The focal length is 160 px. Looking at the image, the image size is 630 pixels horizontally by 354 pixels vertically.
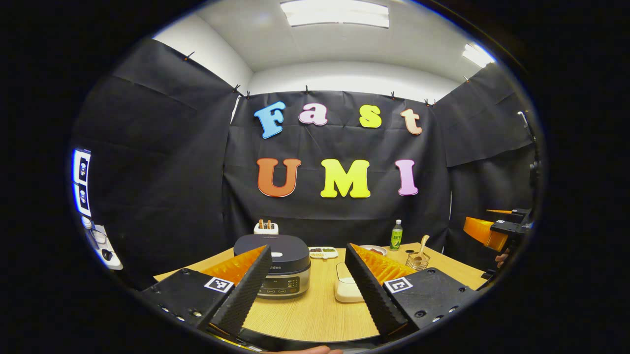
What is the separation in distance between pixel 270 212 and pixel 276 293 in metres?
0.76

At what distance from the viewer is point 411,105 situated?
1.04m

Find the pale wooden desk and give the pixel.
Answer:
[315, 314]

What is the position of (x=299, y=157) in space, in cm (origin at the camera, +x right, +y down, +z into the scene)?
(-10.8, -17.3, 109.1)

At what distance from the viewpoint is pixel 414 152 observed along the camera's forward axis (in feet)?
3.21

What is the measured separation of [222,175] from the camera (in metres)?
1.01

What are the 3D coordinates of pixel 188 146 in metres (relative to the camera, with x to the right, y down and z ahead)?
(-0.781, -0.230, 0.726)

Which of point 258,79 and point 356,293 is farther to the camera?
point 258,79

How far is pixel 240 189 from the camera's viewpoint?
1.03 metres

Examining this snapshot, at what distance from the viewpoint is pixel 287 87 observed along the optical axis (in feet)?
4.16

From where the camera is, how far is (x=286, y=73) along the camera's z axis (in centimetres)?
143.1

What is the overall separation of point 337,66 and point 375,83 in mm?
534

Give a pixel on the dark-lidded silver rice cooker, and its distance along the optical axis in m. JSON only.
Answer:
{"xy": [276, 263], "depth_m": 0.301}

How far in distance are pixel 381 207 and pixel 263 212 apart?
0.81 m

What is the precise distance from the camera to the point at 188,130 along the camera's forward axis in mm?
701

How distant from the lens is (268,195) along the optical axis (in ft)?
3.43

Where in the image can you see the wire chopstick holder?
(418, 260)

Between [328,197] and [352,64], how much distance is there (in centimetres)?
178.3

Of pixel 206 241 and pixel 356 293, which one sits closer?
pixel 356 293

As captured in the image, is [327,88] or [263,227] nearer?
[263,227]
